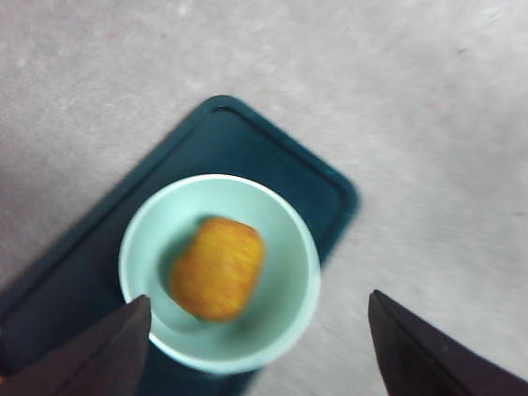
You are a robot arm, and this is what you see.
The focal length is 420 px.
Query: How far should the jaws open to grab the fruit at (x=218, y=269)?
A. 53 mm
B. 87 mm
Result: A.
Query: depth of the fruit at (x=218, y=269)
A. 169 mm
B. 274 mm
Result: B.
Query: What's the z-distance of the bowl at (x=297, y=300) from the camera?
A. 143 mm
B. 275 mm
C. 1028 mm
D. 532 mm
Result: B.
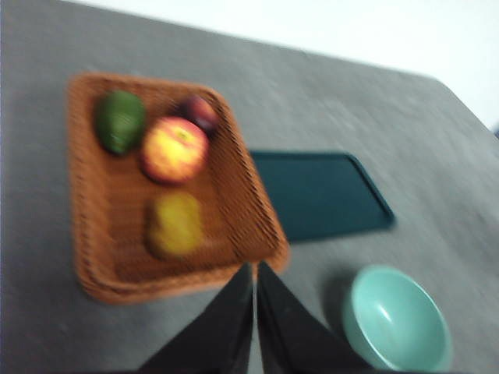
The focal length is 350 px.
Query: How far should the jaws open to grab the yellow-brown fruit at (x=175, y=225)?
A. 25 mm
B. 35 mm
C. 49 mm
Result: C.
Query: depth of the green fruit at (x=118, y=120)
A. 276 mm
B. 392 mm
C. 556 mm
Result: B.
Query: What's the z-distance of the yellow-brown fruit at (x=175, y=225) from the camera?
A. 227 mm
B. 338 mm
Result: B.
